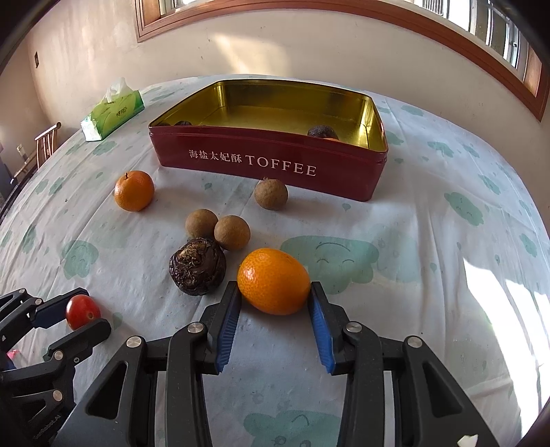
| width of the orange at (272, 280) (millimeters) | 39 |
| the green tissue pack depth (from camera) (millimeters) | 290 |
